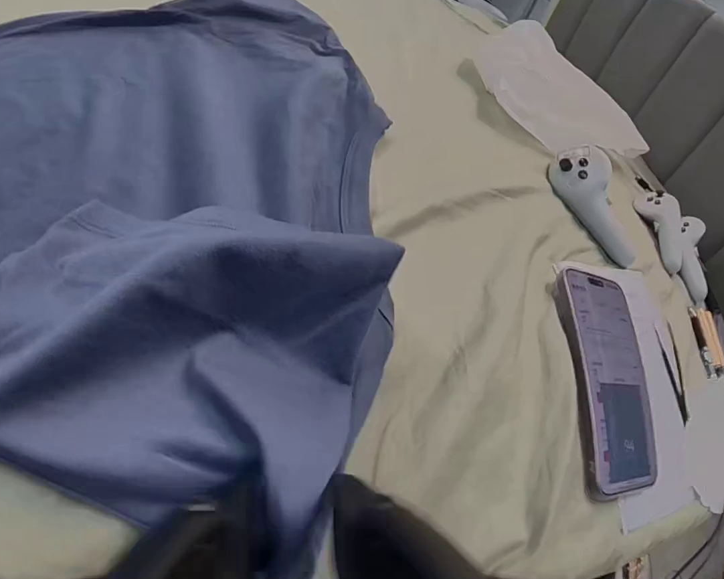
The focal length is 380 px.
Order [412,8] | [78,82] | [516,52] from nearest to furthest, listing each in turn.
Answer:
[78,82] < [516,52] < [412,8]

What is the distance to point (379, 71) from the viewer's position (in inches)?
14.73

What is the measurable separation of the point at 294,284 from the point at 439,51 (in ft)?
1.651

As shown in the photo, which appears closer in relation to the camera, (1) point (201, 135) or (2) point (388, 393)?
(2) point (388, 393)

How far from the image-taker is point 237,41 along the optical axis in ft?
1.074

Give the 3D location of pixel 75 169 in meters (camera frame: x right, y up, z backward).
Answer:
(-0.178, 0.082, -0.188)

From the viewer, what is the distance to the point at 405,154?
29.4 cm

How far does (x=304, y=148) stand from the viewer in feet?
0.840

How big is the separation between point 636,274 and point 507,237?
0.185 metres

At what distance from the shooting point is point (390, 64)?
0.394 m

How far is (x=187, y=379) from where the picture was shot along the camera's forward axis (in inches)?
5.02

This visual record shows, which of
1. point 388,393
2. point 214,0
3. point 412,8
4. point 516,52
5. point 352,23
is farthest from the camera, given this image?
point 412,8

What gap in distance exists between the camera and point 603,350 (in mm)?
242

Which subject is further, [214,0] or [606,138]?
[606,138]

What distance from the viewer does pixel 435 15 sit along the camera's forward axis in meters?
0.626

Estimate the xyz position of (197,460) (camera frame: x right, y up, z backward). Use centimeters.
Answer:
(-5.5, -5.8, -11.2)

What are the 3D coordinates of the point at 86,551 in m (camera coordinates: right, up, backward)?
(-0.103, -0.101, -0.096)

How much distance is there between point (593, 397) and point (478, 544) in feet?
0.425

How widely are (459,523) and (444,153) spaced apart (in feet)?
0.912

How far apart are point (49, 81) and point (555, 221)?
474 mm

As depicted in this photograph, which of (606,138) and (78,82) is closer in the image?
(78,82)

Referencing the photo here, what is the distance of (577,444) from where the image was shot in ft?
0.649

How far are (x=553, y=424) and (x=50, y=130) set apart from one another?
39.2cm
